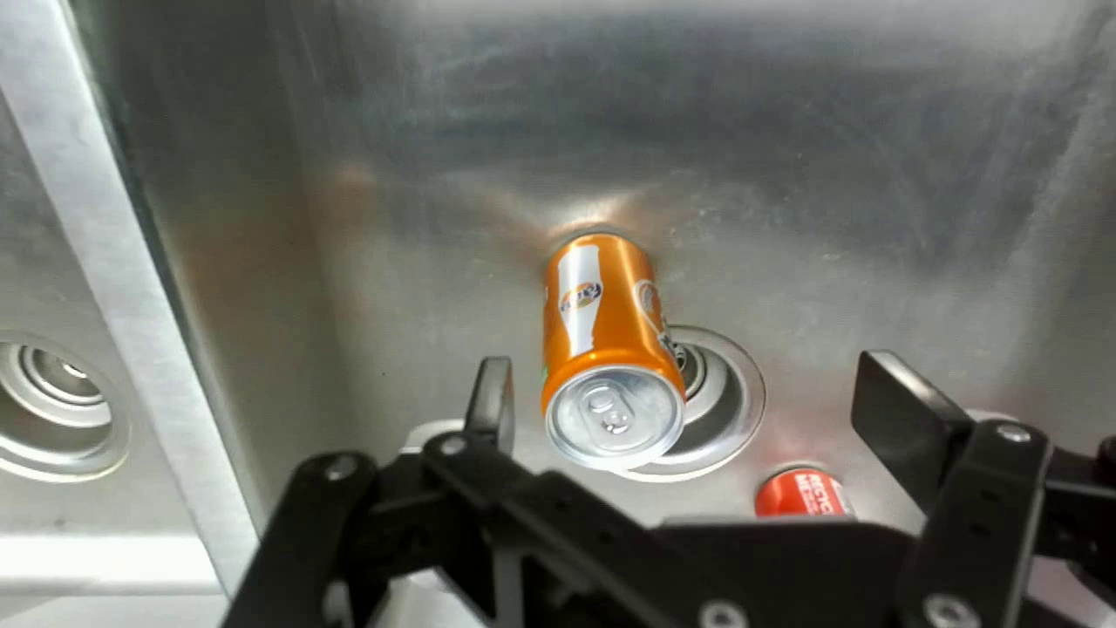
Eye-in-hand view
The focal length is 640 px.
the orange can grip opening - 2.1 in.
